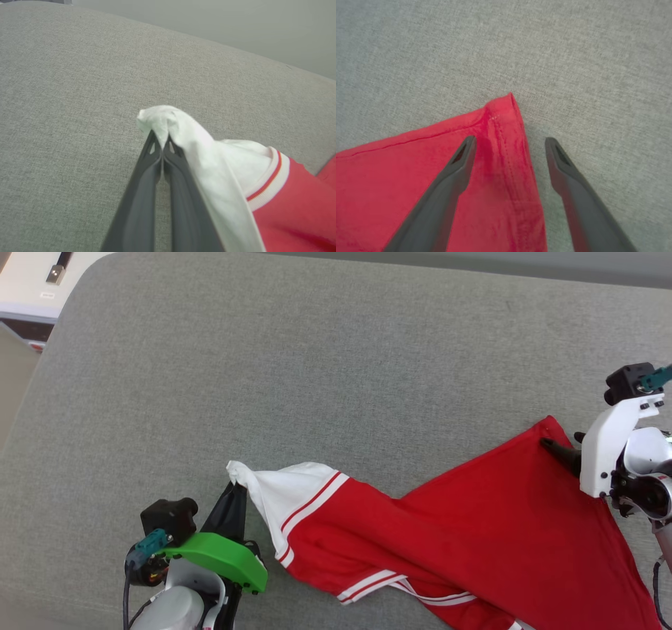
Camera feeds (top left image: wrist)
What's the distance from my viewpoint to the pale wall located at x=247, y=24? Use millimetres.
526 mm from the camera.
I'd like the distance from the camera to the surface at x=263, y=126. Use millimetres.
That's 223 mm.
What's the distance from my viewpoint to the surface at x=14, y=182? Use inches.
Approximately 5 in.
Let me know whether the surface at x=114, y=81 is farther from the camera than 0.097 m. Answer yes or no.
yes
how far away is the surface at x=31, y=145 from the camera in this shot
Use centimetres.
Approximately 14 cm.
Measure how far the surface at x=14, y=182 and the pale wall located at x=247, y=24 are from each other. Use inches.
The distance is about 26 in.
